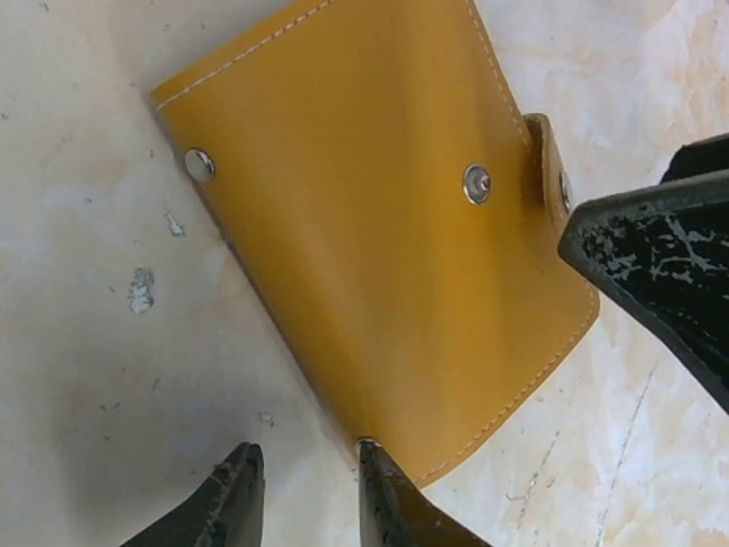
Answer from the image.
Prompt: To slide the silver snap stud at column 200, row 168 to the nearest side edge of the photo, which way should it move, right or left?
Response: Left

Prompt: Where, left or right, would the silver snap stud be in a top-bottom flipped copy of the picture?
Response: Left

